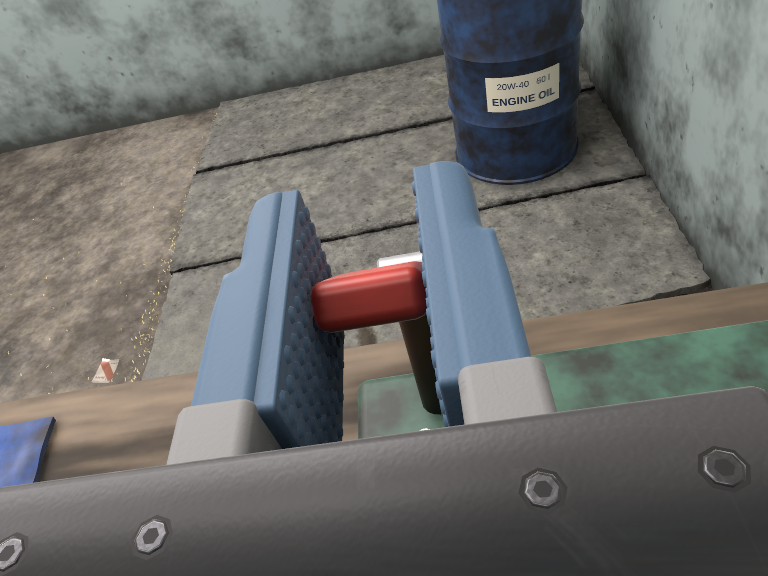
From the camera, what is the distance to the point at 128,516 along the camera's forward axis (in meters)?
0.068

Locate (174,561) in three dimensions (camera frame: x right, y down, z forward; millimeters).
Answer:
(-23, 29, 63)

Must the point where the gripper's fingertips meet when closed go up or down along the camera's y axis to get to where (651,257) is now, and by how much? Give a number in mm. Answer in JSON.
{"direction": "up", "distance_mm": 66}

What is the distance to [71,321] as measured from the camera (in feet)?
5.792

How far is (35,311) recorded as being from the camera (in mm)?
1834

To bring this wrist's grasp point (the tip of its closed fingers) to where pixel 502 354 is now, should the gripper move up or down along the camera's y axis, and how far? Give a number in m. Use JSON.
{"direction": "down", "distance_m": 0.019}

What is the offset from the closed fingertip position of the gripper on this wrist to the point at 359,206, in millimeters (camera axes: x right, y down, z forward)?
(-75, -246, 1707)

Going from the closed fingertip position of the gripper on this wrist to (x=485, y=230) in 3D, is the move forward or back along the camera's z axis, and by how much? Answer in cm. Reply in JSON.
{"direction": "back", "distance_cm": 3.2}

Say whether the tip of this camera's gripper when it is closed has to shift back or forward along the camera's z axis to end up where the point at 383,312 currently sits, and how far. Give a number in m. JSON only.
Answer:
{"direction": "back", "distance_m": 0.024}

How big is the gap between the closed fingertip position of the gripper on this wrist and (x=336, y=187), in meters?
1.838

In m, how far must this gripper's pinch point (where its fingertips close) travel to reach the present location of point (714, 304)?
0.316

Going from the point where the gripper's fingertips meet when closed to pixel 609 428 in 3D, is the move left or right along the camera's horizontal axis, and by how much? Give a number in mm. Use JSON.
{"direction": "right", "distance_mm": 26}

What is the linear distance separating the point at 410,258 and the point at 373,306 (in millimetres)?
102

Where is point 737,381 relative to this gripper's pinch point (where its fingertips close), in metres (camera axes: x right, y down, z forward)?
(0.152, 0.049, 0.118)

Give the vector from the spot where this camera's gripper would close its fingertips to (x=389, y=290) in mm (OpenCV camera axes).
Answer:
(3, 10, -25)

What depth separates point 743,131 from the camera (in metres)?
1.128

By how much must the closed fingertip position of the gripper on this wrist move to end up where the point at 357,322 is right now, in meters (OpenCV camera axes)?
(-0.003, 0.016, -0.023)

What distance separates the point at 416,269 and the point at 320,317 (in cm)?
2.0

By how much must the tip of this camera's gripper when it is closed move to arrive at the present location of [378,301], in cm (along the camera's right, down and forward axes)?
(0.1, 1.2, -2.5)
